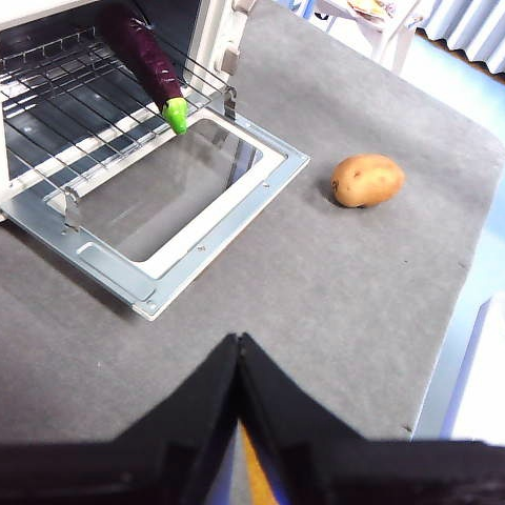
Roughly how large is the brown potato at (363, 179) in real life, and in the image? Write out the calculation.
True span ≈ 9.1 cm
Edge pixels: (330, 182), (405, 177)
Span in pixels = sqrt((405 - 330)^2 + (182 - 177)^2) = 75 px
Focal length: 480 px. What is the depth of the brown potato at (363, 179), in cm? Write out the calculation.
Depth = focal length * true span / span in pixels = 480 * 9.1 / 75 = 58.2 cm
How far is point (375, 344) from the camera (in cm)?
47.2
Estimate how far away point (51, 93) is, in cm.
52.8
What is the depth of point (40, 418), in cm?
34.6
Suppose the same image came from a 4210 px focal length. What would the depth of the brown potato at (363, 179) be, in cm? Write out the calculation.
Depth = focal length * true span / span in pixels = 4210 * 9.1 / 75 = 510.8 cm
